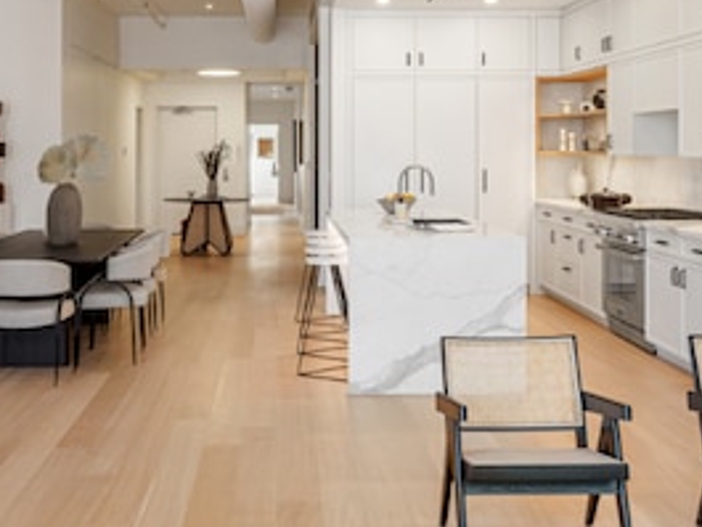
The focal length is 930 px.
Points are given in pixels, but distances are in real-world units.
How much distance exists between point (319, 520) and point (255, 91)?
15.6 m

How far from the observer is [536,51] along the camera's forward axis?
8851 mm

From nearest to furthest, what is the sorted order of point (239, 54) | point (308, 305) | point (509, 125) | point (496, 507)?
point (496, 507) → point (308, 305) → point (509, 125) → point (239, 54)

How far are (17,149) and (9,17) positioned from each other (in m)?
1.32

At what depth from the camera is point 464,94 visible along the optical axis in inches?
347

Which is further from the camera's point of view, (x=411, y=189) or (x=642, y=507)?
(x=411, y=189)

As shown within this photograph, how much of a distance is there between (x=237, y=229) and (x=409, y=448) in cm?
1063

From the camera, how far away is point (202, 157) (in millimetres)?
14559

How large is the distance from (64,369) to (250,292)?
11.4 ft

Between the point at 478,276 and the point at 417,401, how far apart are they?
80cm

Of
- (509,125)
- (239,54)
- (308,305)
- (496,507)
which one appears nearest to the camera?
(496,507)

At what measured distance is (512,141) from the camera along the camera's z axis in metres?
8.92

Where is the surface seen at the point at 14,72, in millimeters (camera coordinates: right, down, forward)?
(-3354, -1901, 8898)

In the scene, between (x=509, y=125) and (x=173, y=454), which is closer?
(x=173, y=454)

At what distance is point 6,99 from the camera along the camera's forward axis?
8921mm

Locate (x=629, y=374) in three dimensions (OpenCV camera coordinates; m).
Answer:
(1.76, 0.68, 6.12)

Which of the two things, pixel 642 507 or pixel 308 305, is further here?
pixel 308 305

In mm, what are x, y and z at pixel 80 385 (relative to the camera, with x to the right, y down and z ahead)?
(-1658, 732, 5683)

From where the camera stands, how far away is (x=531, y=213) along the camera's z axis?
9.10 meters

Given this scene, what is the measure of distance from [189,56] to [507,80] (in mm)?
4798

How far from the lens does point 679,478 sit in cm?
426

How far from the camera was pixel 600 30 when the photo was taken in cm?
794

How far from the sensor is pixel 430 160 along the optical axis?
8832 millimetres
